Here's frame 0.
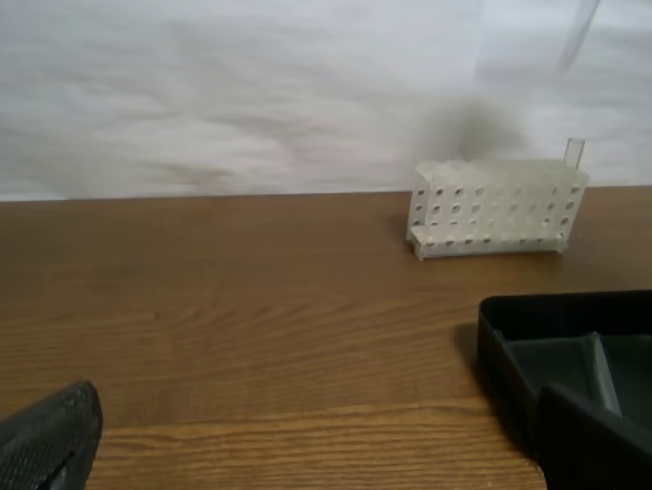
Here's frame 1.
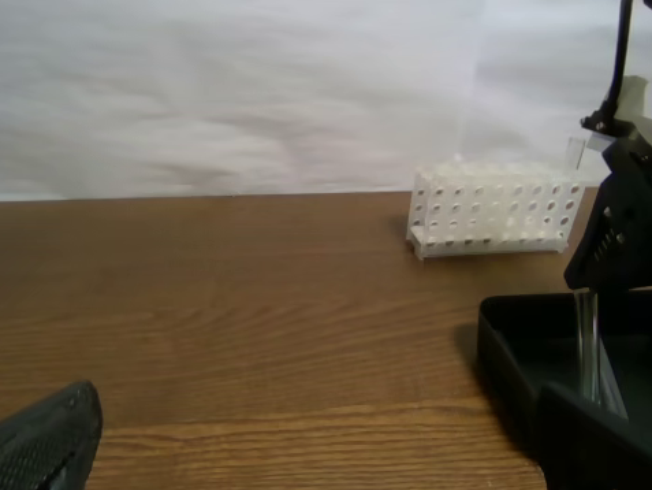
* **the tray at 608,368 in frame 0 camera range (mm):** 356
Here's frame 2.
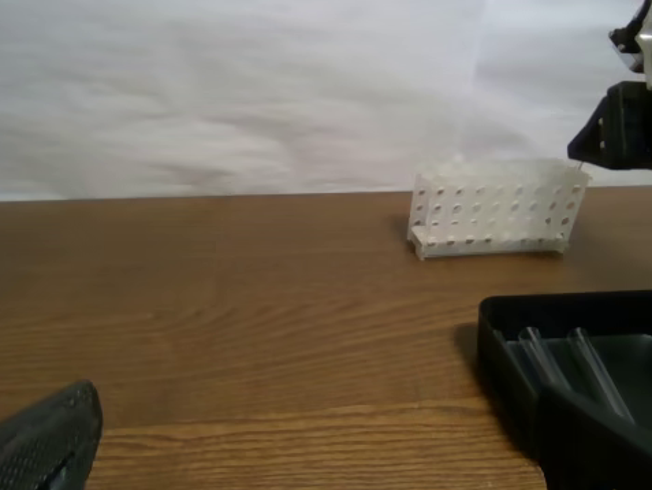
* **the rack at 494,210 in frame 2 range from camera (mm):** 483
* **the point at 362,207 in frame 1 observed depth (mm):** 614
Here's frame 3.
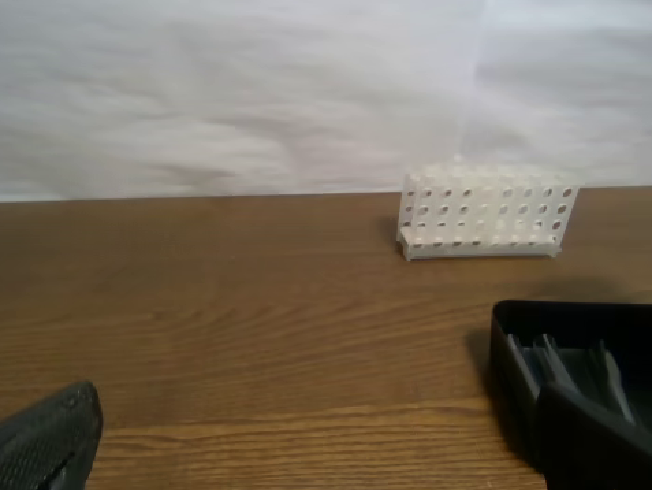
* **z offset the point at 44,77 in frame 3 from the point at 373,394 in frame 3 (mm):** 202
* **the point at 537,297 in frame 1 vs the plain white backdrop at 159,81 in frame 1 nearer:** point at 537,297 in frame 1
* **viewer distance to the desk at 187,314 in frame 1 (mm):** 398
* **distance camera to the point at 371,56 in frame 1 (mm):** 563
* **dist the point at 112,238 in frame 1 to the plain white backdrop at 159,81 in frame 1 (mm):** 205
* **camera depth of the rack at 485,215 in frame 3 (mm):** 484
